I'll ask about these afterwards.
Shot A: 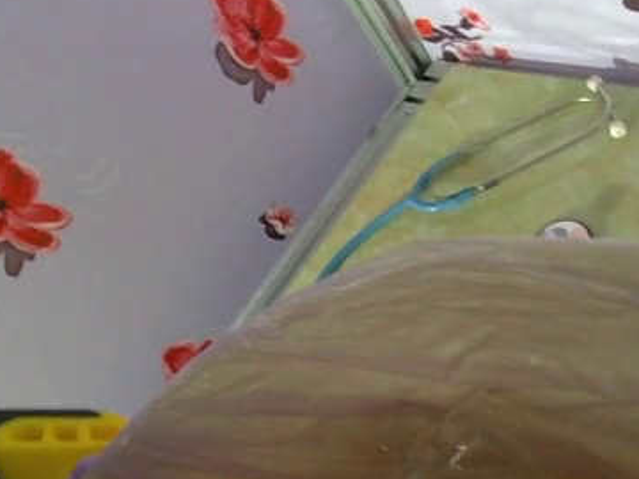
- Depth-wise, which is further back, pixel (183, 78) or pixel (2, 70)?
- pixel (183, 78)
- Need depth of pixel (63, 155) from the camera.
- 591 mm
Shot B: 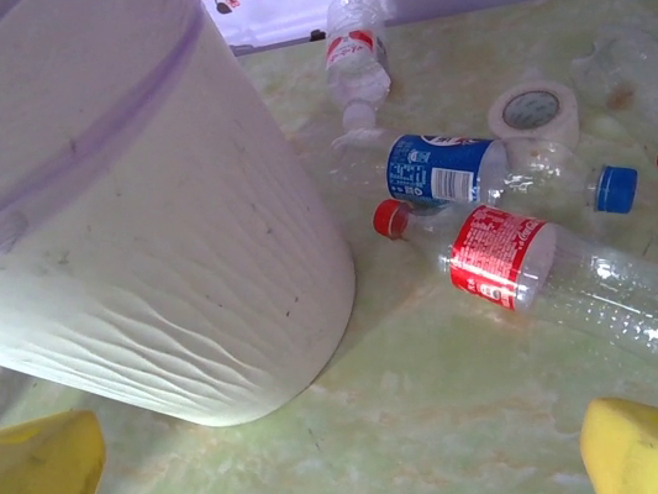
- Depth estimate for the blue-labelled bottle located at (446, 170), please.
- 358 mm
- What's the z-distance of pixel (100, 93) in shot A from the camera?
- 597 mm
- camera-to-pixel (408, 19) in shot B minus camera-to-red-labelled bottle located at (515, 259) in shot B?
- 301 mm
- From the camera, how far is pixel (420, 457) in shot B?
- 313 mm
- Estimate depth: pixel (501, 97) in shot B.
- 399 mm
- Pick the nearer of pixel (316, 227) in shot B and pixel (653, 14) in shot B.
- pixel (316, 227) in shot B
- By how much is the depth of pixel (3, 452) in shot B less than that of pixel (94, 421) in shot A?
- 145 mm
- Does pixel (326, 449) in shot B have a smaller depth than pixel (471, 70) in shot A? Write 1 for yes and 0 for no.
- 1
